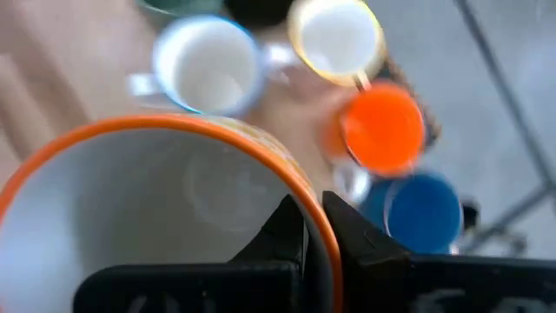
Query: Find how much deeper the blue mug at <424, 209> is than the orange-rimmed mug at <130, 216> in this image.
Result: Approximately 7.4 inches
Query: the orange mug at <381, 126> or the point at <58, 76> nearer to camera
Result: The orange mug at <381, 126>
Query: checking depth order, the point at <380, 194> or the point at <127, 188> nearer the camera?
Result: The point at <127, 188>
